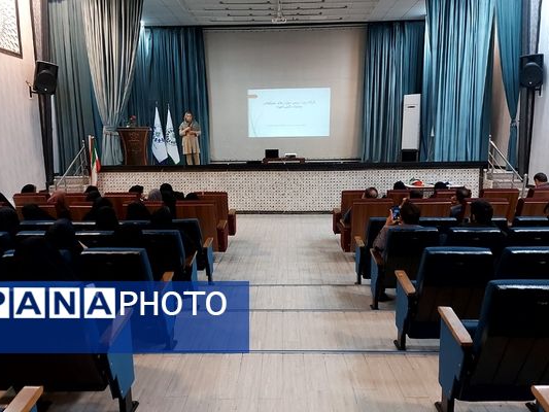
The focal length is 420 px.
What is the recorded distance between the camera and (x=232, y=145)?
471 inches

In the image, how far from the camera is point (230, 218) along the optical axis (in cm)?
573

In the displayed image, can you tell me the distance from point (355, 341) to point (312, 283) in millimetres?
1273

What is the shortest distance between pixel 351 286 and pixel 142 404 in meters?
2.43

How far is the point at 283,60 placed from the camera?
1151 centimetres

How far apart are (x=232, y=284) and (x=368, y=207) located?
182cm

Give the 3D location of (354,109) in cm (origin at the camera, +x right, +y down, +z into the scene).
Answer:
(226, -271, 1176)

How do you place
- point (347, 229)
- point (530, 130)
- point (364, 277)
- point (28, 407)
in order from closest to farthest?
point (28, 407) < point (364, 277) < point (347, 229) < point (530, 130)

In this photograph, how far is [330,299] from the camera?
3856 millimetres

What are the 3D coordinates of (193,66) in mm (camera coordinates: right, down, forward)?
(-2239, -3840, 11389)

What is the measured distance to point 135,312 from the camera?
2.80m

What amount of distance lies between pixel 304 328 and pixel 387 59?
386 inches

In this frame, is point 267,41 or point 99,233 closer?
point 99,233

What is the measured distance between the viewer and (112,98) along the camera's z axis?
29.3 ft

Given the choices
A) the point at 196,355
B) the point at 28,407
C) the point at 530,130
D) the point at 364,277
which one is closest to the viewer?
the point at 28,407

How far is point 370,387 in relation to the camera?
8.08 ft

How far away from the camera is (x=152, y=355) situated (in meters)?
2.84

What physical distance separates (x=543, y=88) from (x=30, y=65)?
10.1 metres

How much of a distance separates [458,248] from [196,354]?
184 centimetres

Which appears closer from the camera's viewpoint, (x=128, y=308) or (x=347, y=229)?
(x=128, y=308)

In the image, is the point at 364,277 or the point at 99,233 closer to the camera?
the point at 99,233

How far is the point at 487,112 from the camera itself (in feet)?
33.3

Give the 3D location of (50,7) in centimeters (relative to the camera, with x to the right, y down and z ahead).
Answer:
(-520, -462, 958)
